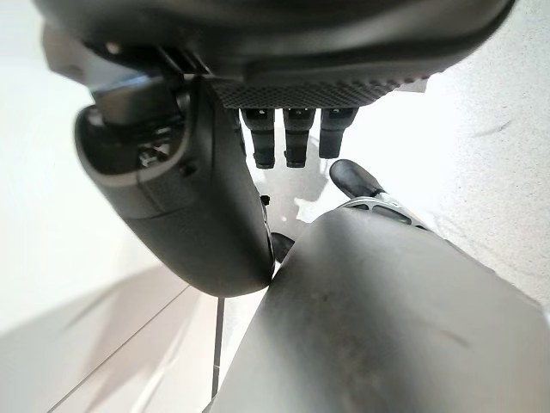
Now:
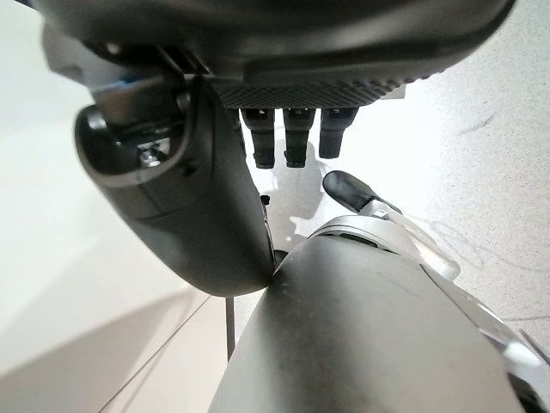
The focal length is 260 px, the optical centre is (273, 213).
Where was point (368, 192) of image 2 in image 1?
[374, 184]
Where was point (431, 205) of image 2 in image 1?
[435, 204]
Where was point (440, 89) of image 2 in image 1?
[462, 88]
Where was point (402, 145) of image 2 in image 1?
[415, 141]
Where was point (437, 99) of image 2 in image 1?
[457, 97]
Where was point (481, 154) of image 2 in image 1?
[492, 159]
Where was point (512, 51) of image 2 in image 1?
[539, 57]
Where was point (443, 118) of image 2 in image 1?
[460, 117]
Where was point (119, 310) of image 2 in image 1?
[118, 275]
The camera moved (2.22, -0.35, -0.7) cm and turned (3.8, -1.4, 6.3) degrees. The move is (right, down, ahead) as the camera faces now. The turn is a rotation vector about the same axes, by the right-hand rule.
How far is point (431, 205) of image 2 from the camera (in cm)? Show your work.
Same point in image 1: (435, 204)
Lens distortion: small
Without the rotation = (435, 204) rotated by (-3.8, 1.4, -6.3) degrees = (442, 203)
Shift in x = 442 - 431 = 11 px
Pixels from centre = 442 - 273 = 169 px
Depth = (focal length * move right - pixels from centre * move ahead) / shift = (260 * 2.22 - 169 * (-0.7)) / 11 = (577.2 - (-118.3)) / 11 = 695.5 / 11 = 63.2 cm
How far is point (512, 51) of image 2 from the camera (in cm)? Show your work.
Same point in image 1: (539, 57)
Lens distortion: too large to triangulate
Depth by eye ~ 55.0 cm
